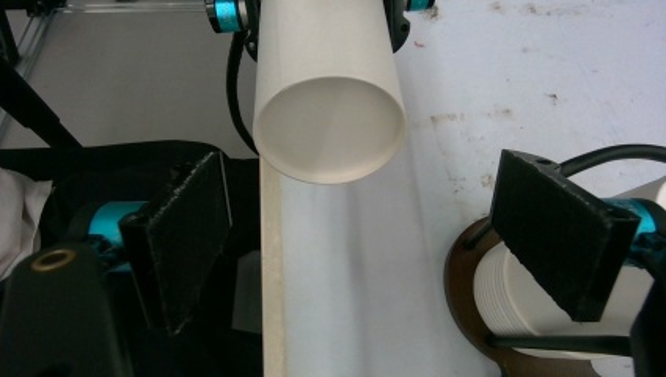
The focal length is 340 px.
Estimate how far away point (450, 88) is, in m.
0.324
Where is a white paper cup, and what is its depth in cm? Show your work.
Pixel: (329, 110)
Endpoints: (256, 91), (399, 91)
Size in the image = 399 - 256 = 143 px
Physical size ≈ 4.8 cm
Distance = focal length * physical size / size in the image = 340 * 4.8 / 143 = 11.4 cm
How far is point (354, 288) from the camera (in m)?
0.248
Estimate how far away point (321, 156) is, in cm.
13.0
